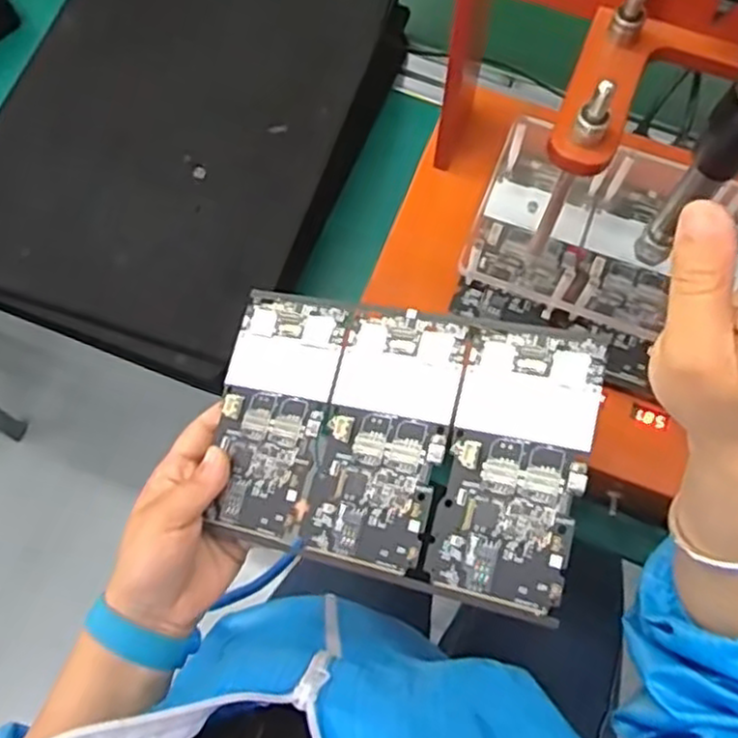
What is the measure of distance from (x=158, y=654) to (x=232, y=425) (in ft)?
0.44

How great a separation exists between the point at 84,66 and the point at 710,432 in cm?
50.6

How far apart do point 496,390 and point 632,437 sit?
0.463 ft

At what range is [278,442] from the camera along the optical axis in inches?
15.87

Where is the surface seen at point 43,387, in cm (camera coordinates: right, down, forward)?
(-57.9, 3.4, 129.4)

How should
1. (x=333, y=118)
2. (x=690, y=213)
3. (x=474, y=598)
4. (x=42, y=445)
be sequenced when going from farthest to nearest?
(x=42, y=445) > (x=333, y=118) > (x=474, y=598) > (x=690, y=213)

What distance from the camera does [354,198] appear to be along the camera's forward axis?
1.965ft

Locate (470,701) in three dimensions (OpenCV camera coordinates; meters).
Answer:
(0.046, 0.151, 0.331)

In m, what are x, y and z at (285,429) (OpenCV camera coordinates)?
(-0.046, 0.034, 0.404)

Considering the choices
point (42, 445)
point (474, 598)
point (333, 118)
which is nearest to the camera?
point (474, 598)

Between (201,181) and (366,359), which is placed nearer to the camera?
(366,359)

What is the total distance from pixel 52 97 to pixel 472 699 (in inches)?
19.44

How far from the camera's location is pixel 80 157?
20.58 inches

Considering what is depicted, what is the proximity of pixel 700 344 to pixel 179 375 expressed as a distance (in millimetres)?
347

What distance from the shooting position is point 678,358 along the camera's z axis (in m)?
0.24

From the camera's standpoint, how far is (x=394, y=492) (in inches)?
14.69

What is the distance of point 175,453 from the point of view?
1.363 feet

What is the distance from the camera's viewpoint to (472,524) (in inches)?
14.03

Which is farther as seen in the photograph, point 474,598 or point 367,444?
point 367,444

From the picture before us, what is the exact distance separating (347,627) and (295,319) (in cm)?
24.3

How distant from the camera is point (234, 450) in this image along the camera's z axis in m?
0.41

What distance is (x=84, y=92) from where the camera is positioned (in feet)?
1.76
